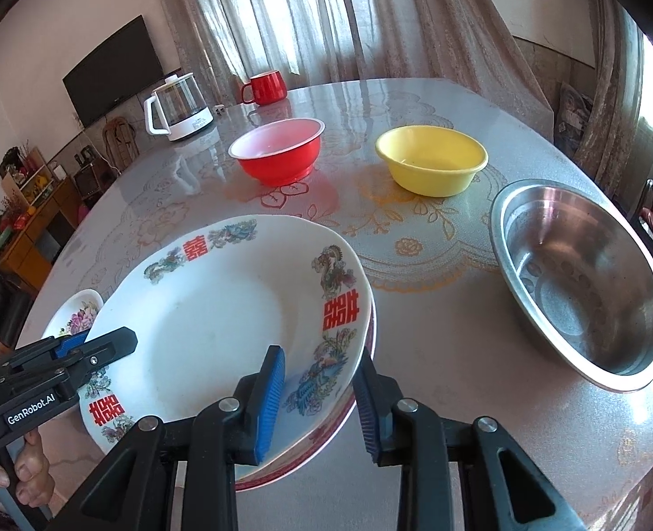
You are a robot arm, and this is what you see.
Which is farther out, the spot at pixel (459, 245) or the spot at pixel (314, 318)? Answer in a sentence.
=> Of the spot at pixel (459, 245) and the spot at pixel (314, 318), the one with the larger depth is the spot at pixel (459, 245).
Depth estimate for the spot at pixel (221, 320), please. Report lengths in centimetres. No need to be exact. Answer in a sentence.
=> Relative to the camera, the spot at pixel (221, 320) sits at a depth of 17 centimetres.
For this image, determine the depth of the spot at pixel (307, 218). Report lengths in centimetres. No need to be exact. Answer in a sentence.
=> In camera coordinates, the spot at pixel (307, 218) has a depth of 26 centimetres.
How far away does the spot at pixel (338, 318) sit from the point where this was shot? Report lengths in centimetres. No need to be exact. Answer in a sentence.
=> The depth of the spot at pixel (338, 318) is 13 centimetres.
